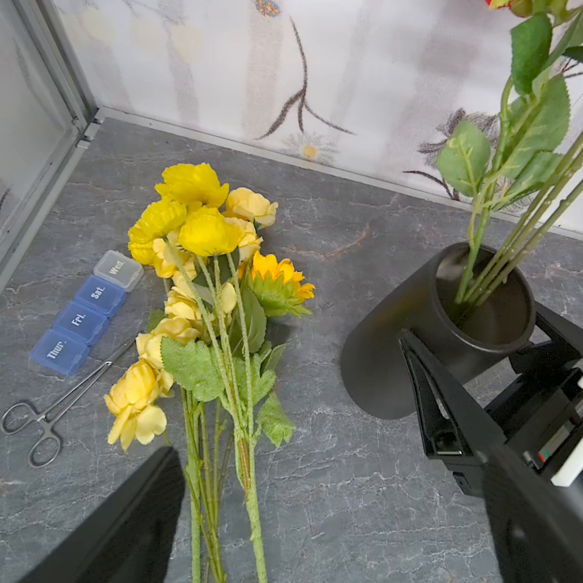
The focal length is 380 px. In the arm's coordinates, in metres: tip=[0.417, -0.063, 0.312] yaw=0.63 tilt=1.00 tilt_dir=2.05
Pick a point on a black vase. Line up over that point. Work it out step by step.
Black vase: at (476, 344)
Going straight down, the gripper lands at: (258, 476)
Error right in the image: about 0.106 m
Error up in the image: about 0.060 m
Image right, in the arm's axes = (cos(yaw), sin(yaw)) = (cos(0.63), sin(0.63)) = (0.808, 0.589)
Image up, in the arm's axes = (-sin(yaw), cos(yaw)) = (-0.589, 0.808)
Move = error right * image right + error up * image up = 0.106 * (0.808, 0.589) + 0.060 * (-0.589, 0.808) = (0.050, 0.111) m
Target = tip + move = (0.417, -0.063) + (0.050, 0.111) = (0.467, 0.048) m
Length of the move = sqrt(0.050^2 + 0.111^2) = 0.122 m
Lined up before moving (within 0.02 m)? 0.122 >= 0.02, so no
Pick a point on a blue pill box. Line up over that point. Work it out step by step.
Blue pill box: at (61, 351)
Going straight down, the gripper lands at: (258, 476)
Error right in the image: about -0.185 m
Error up in the image: about 0.094 m
Image right, in the arm's axes = (cos(yaw), sin(yaw)) = (cos(0.63), sin(0.63)) = (0.808, 0.589)
Image up, in the arm's axes = (-sin(yaw), cos(yaw)) = (-0.589, 0.808)
Move = error right * image right + error up * image up = -0.185 * (0.808, 0.589) + 0.094 * (-0.589, 0.808) = (-0.205, -0.033) m
Target = tip + move = (0.417, -0.063) + (-0.205, -0.033) = (0.212, -0.096) m
Length of the move = sqrt((-0.205)^2 + (-0.033)^2) = 0.208 m
Lined up before moving (within 0.02 m)? 0.208 >= 0.02, so no
